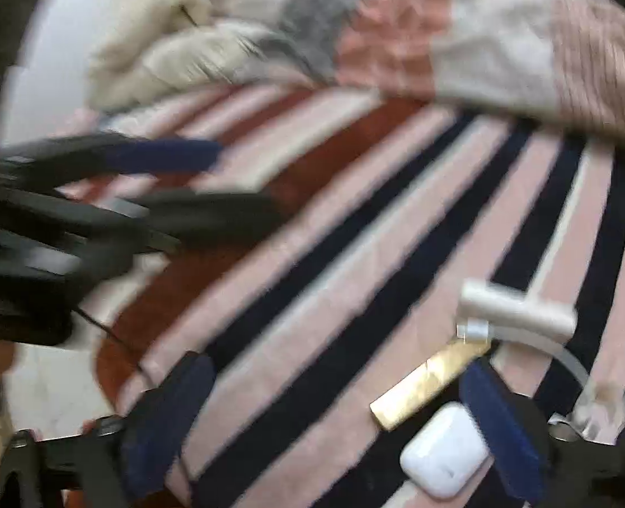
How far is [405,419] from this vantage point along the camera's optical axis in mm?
185

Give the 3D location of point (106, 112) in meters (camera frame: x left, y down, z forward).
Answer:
(0.473, -0.322, 0.638)

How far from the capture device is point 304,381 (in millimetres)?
214

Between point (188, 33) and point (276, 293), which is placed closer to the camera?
point (276, 293)

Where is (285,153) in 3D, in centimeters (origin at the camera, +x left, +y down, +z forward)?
(3.1, -11.4, 38.1)

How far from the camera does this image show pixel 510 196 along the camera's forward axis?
0.283m

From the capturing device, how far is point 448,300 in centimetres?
23.1

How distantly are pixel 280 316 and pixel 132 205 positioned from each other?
174mm

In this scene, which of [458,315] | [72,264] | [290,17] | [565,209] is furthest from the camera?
[290,17]

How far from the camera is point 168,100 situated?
590 mm

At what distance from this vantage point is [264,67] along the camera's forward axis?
52.5 centimetres

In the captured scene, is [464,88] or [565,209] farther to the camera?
[464,88]

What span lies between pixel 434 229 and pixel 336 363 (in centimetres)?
13.8

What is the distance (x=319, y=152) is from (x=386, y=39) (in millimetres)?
212

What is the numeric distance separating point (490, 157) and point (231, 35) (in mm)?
517

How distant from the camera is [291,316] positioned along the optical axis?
0.247 m

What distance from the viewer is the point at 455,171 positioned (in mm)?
316

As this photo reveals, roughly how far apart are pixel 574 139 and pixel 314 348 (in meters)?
0.402

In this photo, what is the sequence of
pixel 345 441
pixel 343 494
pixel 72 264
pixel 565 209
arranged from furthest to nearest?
pixel 565 209 → pixel 345 441 → pixel 343 494 → pixel 72 264

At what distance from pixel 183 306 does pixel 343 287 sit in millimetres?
133

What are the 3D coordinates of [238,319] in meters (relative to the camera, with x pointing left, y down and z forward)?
(0.056, 0.049, 0.253)

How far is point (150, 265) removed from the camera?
0.308 meters

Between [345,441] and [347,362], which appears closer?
[345,441]
